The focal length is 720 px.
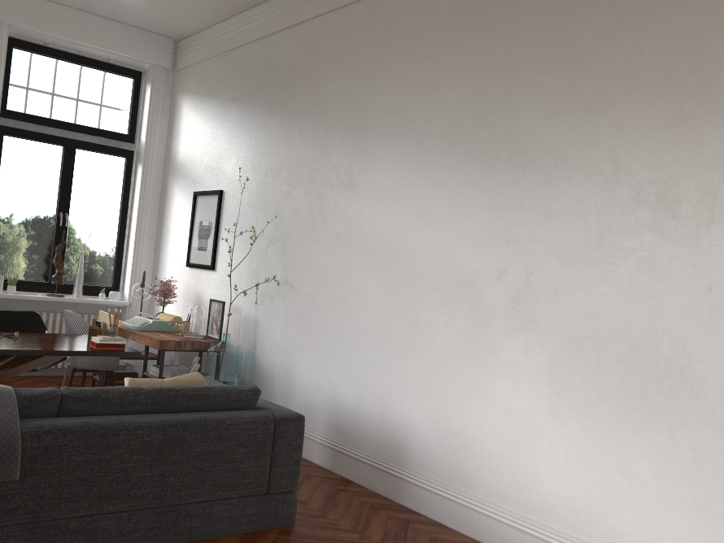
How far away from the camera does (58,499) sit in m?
3.39

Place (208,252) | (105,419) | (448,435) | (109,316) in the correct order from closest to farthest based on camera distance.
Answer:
(105,419) → (448,435) → (109,316) → (208,252)

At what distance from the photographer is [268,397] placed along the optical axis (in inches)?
248

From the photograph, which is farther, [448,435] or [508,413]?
[448,435]

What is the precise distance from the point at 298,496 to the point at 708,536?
252 cm

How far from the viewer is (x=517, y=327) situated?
13.7ft

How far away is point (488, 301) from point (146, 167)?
5.38m

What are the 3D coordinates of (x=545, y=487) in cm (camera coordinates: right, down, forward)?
(101, 118, 393)

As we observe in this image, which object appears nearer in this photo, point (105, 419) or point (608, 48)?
point (105, 419)

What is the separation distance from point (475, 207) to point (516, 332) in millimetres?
853

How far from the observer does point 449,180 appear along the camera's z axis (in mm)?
4737

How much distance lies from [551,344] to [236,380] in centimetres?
322

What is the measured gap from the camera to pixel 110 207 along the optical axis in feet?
27.9

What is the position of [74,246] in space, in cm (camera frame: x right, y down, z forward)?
(-327, -28, 828)

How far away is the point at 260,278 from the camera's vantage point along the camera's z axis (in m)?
6.56

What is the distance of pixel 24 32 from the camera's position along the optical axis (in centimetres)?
762

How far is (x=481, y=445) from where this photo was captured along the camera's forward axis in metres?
4.32

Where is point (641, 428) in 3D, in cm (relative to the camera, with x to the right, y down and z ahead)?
(137, 77, 352)

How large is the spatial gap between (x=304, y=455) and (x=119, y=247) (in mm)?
4095

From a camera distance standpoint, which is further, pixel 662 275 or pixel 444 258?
pixel 444 258

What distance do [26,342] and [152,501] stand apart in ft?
7.16

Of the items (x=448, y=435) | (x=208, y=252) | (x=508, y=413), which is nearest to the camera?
(x=508, y=413)

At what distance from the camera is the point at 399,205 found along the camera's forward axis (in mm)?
5116
